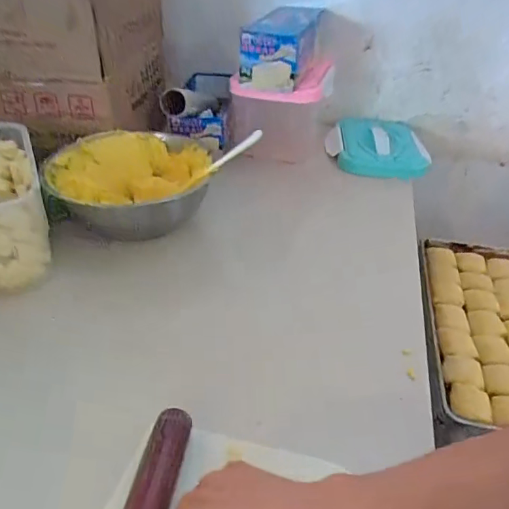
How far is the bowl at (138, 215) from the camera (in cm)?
61.9
